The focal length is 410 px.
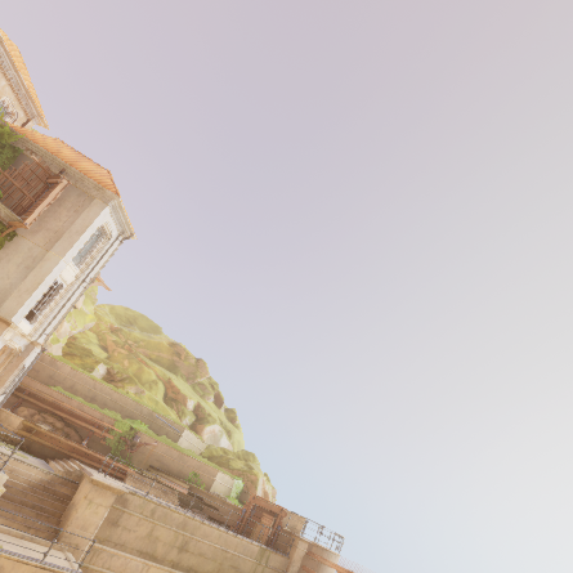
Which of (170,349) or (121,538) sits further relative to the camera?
(170,349)

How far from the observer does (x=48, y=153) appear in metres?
22.5

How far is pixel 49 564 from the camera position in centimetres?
1232

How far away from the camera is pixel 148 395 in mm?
30869

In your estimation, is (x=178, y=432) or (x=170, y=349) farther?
(x=170, y=349)

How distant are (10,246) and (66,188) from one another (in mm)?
4189

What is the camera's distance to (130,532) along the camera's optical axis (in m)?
16.4

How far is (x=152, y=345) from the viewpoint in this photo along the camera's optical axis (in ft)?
128

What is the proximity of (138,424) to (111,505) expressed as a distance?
1034 centimetres

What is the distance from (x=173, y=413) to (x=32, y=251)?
16.2 meters

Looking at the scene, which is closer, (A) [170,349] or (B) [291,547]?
(B) [291,547]

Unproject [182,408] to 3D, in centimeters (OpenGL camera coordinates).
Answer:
(-876, -1044, -3427)

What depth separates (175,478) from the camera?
77.3 ft

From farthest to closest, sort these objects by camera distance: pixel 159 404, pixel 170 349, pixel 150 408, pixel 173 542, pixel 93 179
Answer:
pixel 170 349
pixel 159 404
pixel 150 408
pixel 93 179
pixel 173 542

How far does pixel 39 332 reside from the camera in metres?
22.1

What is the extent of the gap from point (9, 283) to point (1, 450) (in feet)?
25.4

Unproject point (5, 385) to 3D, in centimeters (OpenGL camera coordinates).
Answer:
(-1398, -506, -2077)

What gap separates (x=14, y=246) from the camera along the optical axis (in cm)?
2090

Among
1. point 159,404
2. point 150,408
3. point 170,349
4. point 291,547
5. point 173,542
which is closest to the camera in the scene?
point 173,542

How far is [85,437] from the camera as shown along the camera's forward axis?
23.3 metres

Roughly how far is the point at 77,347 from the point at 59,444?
11.3m

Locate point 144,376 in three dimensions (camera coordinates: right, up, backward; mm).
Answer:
(-11714, -7636, -34100)

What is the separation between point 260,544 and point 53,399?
1341cm
